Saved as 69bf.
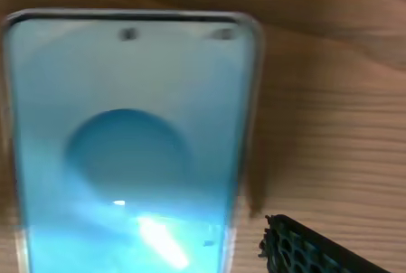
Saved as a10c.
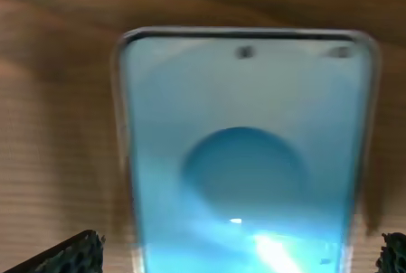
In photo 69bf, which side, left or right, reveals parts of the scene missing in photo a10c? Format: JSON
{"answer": "right"}
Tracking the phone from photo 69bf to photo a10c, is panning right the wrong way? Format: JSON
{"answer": "no"}
